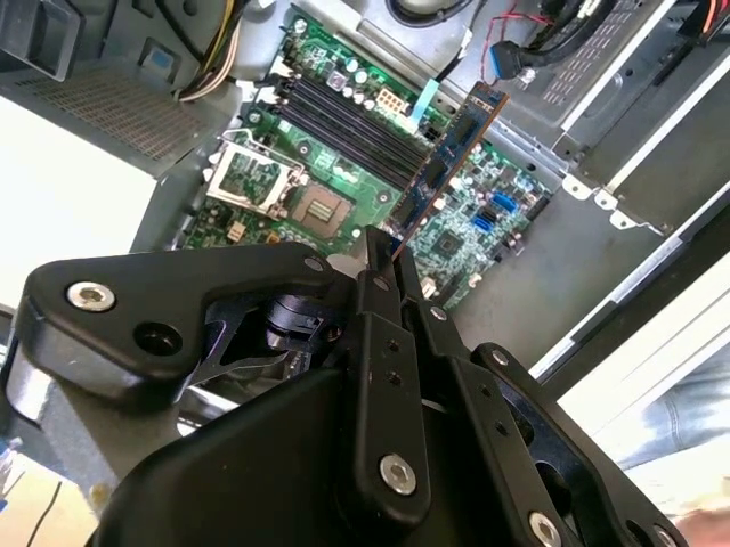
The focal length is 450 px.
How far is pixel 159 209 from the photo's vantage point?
260mm

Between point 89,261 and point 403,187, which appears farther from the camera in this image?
point 403,187

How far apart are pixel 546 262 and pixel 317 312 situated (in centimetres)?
28.4

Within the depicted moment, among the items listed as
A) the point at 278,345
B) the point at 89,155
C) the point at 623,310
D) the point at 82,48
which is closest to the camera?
the point at 278,345

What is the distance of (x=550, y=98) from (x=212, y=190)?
242mm

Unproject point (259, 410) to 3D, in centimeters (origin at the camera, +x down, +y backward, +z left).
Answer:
(2.2, -7.0, 1.6)

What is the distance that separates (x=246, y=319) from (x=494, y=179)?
12.09 inches

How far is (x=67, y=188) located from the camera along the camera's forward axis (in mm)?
220

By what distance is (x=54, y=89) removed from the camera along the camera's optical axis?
0.231 m

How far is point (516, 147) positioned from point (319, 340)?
0.310 m

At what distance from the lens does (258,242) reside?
391 millimetres

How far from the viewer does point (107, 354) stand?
0.063m

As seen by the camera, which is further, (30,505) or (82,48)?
(30,505)

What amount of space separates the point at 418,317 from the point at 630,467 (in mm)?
987

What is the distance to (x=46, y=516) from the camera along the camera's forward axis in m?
0.578

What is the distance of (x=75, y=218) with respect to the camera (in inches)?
8.98

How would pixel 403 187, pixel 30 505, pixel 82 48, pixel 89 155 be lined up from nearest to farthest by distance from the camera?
pixel 89 155 < pixel 82 48 < pixel 403 187 < pixel 30 505

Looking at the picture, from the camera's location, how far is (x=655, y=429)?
2.737 ft

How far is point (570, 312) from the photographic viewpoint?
299 millimetres

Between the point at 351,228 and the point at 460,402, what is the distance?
30.9 centimetres

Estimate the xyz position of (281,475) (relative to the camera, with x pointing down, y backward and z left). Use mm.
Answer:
(28, -62, 11)

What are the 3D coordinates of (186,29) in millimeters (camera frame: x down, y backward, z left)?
(-174, -319, 126)

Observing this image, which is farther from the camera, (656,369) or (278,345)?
(656,369)
